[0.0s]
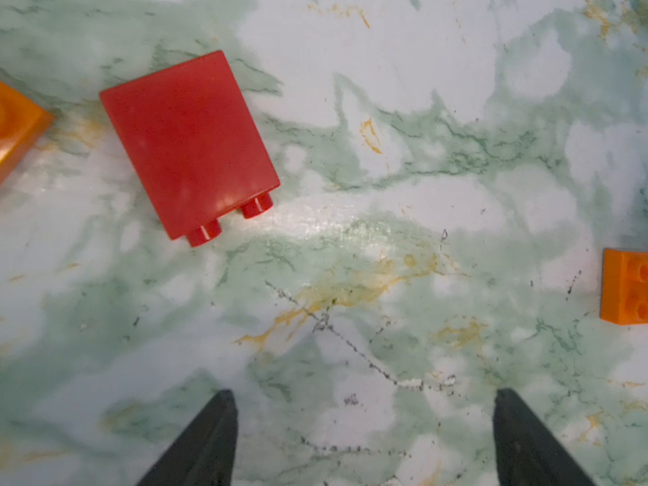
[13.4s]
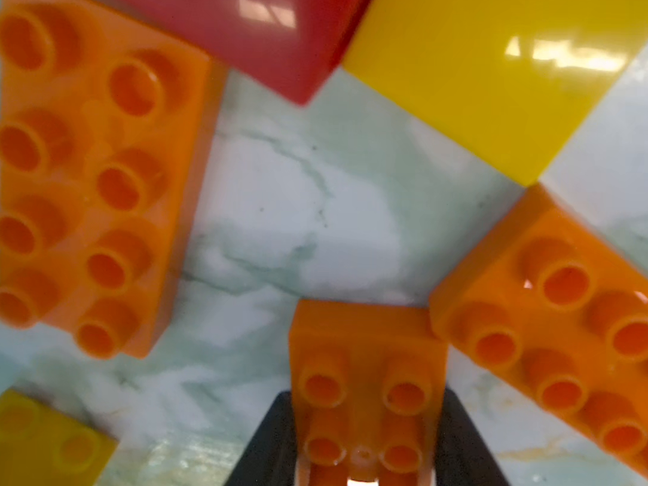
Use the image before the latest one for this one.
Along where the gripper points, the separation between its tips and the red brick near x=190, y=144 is 3.7 cm.
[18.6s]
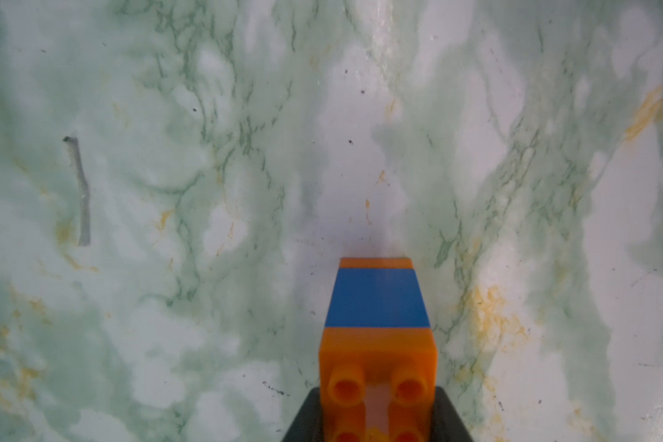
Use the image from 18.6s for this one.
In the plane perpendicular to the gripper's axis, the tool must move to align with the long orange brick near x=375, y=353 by 0.1 cm to the right and 2.8 cm up.
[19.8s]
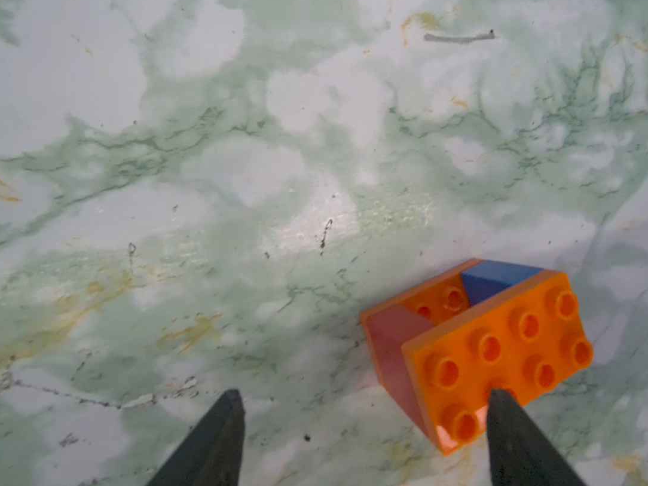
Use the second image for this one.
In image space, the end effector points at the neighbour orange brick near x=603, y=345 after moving up.
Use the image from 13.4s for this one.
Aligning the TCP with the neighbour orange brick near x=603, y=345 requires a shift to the right.
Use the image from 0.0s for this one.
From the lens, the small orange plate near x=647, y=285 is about 18.9 cm away.
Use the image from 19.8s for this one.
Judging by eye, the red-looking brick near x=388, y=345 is 14.9 cm from the camera.
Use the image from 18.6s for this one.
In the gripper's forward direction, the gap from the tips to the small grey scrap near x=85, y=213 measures 4.8 cm.
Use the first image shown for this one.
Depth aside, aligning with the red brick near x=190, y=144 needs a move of 4.4 cm to the left and 4.9 cm up.
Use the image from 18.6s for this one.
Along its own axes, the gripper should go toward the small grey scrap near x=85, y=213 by 11.4 cm to the left and 4.0 cm up.
